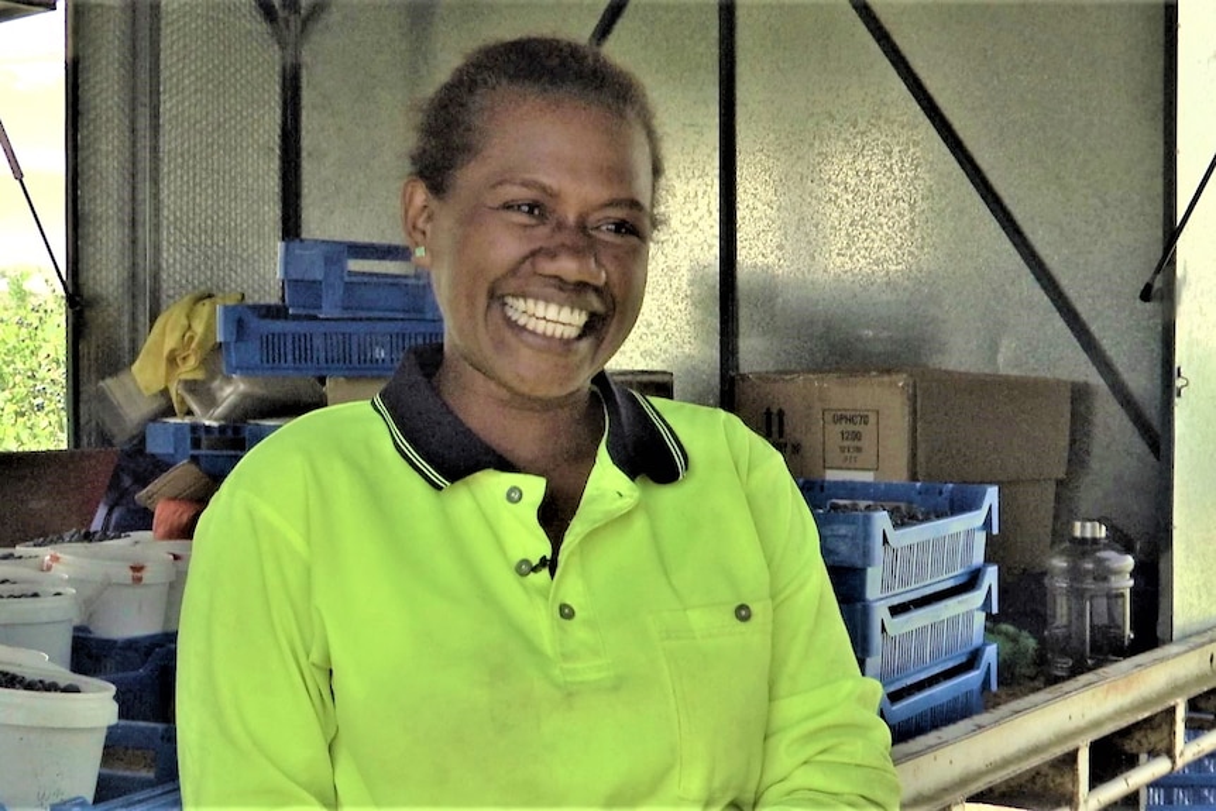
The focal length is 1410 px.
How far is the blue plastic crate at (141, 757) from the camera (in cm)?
178.7
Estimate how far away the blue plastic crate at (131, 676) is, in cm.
202.5
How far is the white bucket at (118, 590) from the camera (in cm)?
210.5
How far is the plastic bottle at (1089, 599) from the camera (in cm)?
333.9
